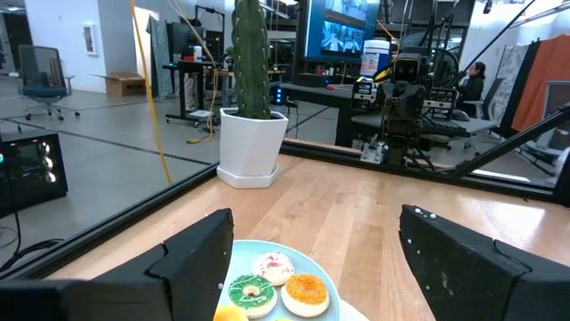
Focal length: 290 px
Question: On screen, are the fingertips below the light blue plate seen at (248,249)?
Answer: No.

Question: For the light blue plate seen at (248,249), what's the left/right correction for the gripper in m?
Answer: Looks like 0.061m left.

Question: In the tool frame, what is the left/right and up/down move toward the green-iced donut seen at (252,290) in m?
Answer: 0.047m left and 0.169m down in the tool frame.

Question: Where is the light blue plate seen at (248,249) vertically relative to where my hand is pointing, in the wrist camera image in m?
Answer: Jog 0.171m down.

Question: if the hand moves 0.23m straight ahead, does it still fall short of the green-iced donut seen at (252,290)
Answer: No.

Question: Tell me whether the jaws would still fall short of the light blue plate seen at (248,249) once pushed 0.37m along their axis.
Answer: No.

